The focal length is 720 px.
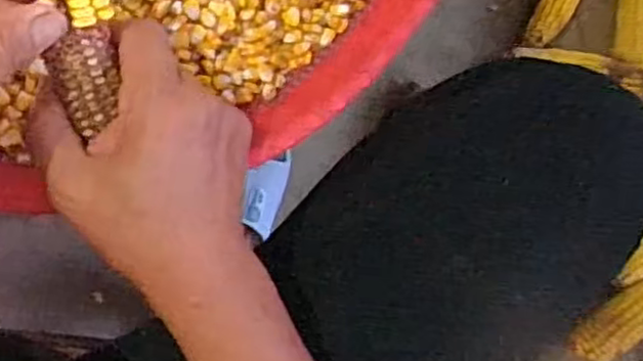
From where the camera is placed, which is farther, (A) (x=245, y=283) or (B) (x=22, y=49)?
(A) (x=245, y=283)

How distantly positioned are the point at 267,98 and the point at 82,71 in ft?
0.41

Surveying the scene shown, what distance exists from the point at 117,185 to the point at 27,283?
1.718 feet

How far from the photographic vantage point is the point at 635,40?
0.83m

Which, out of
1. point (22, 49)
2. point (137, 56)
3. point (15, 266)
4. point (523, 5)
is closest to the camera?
point (22, 49)

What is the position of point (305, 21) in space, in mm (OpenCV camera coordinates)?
(-9, -91, 409)

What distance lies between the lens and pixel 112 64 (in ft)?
1.00

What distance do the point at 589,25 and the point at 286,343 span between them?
0.70m

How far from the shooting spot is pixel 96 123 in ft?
1.02

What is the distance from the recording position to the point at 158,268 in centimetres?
30.7

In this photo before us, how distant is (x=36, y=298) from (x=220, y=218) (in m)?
0.52

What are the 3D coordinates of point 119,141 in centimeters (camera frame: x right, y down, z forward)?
(-8.7, -1.6, 29.9)

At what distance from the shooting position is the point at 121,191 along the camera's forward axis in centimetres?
29.8

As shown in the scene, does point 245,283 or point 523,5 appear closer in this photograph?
point 245,283

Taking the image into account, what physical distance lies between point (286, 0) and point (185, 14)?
2.33 inches

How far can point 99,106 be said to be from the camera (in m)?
0.31

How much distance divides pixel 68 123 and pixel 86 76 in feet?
0.08

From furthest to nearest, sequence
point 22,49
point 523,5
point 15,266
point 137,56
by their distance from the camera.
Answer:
point 523,5 → point 15,266 → point 137,56 → point 22,49

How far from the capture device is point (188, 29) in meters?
0.39

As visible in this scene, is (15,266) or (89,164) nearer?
(89,164)

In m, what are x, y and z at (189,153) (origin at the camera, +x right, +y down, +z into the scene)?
(-0.057, -0.011, 0.304)

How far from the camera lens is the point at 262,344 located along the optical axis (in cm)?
31.3

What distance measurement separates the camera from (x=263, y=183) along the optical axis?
756 mm
